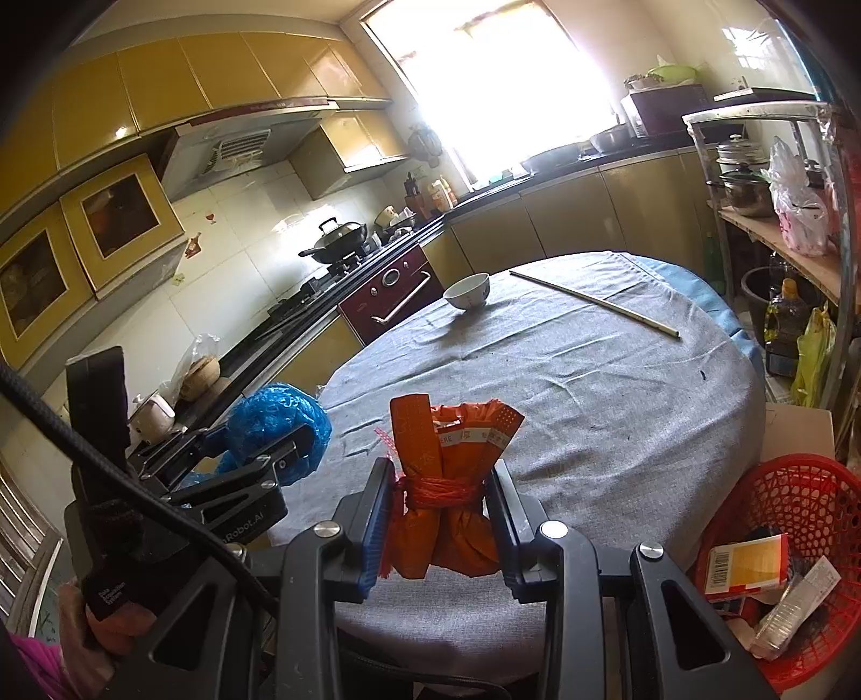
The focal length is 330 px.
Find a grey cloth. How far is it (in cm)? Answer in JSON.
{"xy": [641, 428], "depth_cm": 28.3}
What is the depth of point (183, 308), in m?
1.037
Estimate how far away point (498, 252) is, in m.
1.644
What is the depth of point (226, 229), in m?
1.197
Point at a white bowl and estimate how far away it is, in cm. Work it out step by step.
Pixel: (471, 292)
Endpoints: (447, 300), (489, 286)
Apparent size = √((489 - 447)² + (300 - 286)²) = 44 px
Physical size ≈ 10.0 cm
Distance from the camera = focal length × physical size / apparent size = 330 × 10.0 / 44 = 75.0 cm
